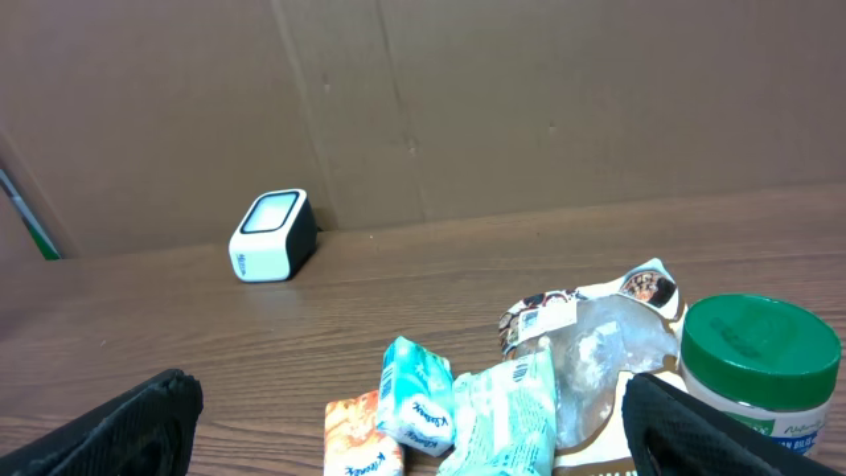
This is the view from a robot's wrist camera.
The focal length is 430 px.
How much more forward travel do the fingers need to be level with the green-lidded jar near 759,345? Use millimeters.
about 103 mm

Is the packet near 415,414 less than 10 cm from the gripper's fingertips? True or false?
false

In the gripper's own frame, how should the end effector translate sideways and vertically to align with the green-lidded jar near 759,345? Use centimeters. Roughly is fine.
right 17 cm, down 7 cm

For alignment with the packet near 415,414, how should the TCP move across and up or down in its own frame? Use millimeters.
left 3 mm, down 150 mm

